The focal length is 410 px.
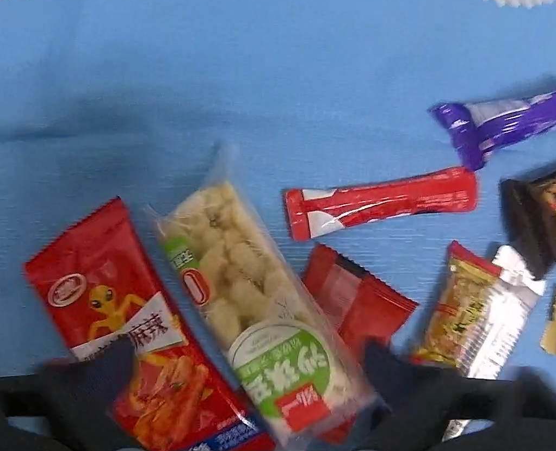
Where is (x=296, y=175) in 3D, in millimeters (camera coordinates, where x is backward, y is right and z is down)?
(-191, 9, -24)

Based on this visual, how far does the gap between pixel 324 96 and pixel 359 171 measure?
4.2 cm

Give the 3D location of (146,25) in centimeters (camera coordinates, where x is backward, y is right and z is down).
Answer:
(-19.4, -7.0, -11.1)

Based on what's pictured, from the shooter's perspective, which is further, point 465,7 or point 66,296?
point 465,7

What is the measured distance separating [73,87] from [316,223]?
14.6 cm

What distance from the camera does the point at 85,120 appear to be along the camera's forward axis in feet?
0.612

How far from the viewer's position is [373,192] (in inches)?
7.49

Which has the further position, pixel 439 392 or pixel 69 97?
pixel 69 97

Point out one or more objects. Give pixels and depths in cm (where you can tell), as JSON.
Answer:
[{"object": "clear rice-puff pack", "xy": [260, 298]}, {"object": "blue cloth", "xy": [205, 86], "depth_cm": 19.3}]

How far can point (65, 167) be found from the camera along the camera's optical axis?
0.602 feet

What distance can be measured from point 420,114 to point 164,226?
141 mm

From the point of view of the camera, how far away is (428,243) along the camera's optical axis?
0.192 metres

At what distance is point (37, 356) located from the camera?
172mm

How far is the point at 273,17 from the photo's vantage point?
0.200 meters

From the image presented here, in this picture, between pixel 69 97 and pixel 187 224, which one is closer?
pixel 187 224

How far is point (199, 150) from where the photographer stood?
189mm

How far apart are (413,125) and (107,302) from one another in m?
0.174

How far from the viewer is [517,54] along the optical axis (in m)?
0.211
